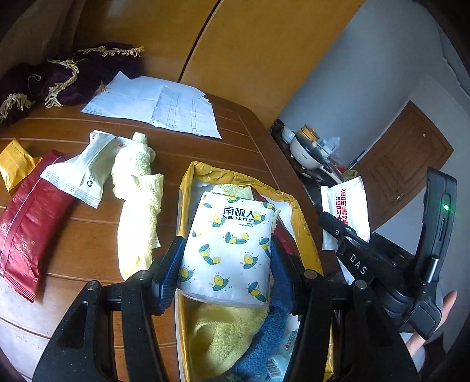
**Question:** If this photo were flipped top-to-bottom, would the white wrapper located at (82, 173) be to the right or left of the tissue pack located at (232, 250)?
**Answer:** left

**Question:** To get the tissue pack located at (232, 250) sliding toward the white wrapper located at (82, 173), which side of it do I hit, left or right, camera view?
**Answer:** right

